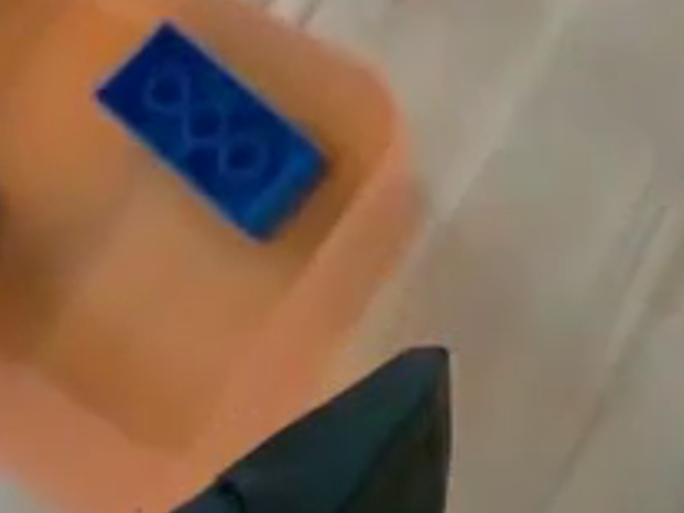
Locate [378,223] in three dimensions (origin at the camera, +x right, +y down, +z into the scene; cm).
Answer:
(1.2, -1.0, 32.0)

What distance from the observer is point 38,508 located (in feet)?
1.118

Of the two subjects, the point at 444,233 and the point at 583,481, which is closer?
the point at 583,481

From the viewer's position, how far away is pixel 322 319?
1.069ft

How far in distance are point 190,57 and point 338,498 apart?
0.894 feet

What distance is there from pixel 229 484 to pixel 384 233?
0.810 feet

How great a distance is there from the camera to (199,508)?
2.96 inches

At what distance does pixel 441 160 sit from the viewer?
33.2 cm

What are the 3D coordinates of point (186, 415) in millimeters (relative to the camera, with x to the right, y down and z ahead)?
(-43, 46, 333)

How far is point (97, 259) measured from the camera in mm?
351

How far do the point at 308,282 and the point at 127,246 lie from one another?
0.062m

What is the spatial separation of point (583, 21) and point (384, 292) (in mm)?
105

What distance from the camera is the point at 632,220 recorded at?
31.3 centimetres

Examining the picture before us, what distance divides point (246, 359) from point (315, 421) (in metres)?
0.245

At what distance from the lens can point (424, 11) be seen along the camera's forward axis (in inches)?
13.52

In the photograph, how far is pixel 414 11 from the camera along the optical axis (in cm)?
34.4

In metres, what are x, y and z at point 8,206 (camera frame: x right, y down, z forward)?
(-0.101, -0.016, 0.362)

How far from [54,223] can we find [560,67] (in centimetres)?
16.4

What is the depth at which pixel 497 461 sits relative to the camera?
311 mm
